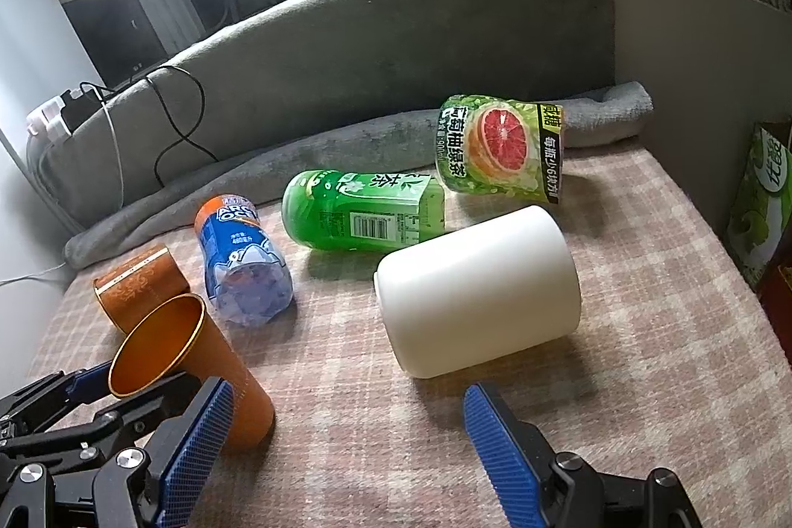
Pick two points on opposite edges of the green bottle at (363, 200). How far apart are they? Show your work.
Real size ≈ 5.5 cm
Endpoints: (362, 249), (364, 174)
Size in the image = √((364 - 362)² + (249 - 174)²) = 75 px
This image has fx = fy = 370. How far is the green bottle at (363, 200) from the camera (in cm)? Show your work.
Distance from the camera = focal length × real size / size in the image = 370 × 5.5 / 75 = 27.1 cm
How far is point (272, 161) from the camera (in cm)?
38.2
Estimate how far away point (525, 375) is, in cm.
18.5
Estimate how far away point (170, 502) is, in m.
0.065
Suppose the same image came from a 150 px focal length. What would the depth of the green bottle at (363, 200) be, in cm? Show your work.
Distance from the camera = focal length × real size / size in the image = 150 × 5.5 / 75 = 11.0 cm
